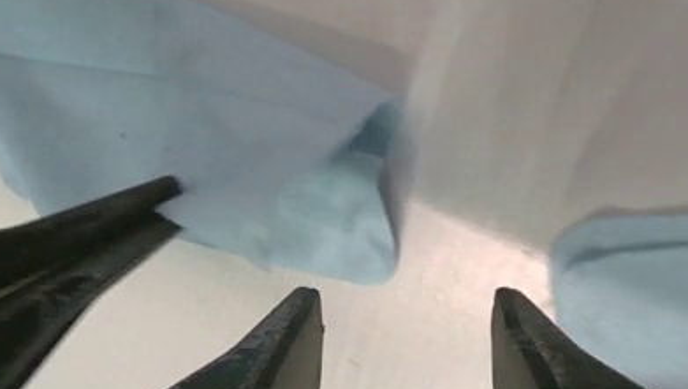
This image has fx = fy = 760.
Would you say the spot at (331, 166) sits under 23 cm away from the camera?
Yes

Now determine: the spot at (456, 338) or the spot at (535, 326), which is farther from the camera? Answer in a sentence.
For the spot at (456, 338) versus the spot at (535, 326), the deeper object is the spot at (456, 338).

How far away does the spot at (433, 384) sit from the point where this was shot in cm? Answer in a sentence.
From where the picture was taken, the spot at (433, 384) is about 18.6 cm away.

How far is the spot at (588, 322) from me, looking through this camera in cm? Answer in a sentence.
The camera is separated from the spot at (588, 322) by 15.9 cm.

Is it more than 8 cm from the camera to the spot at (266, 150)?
Yes

